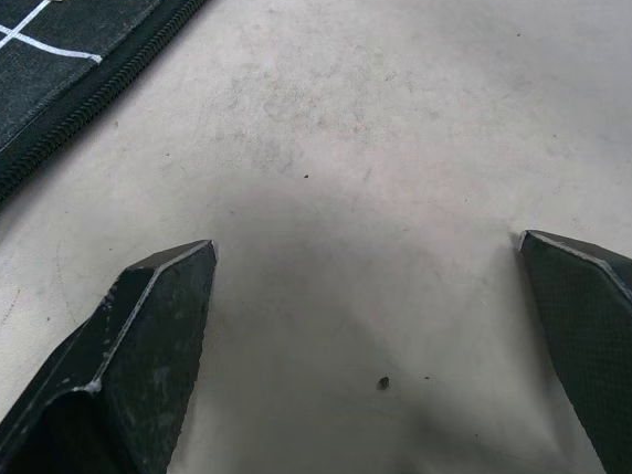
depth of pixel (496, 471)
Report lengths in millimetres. 83 mm
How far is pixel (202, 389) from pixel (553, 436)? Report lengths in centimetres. 7.2 cm
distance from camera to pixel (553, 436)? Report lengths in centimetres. 8.5 cm
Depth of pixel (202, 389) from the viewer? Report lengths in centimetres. 9.4 cm
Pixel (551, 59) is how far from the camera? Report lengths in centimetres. 12.5 cm
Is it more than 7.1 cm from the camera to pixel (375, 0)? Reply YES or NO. YES
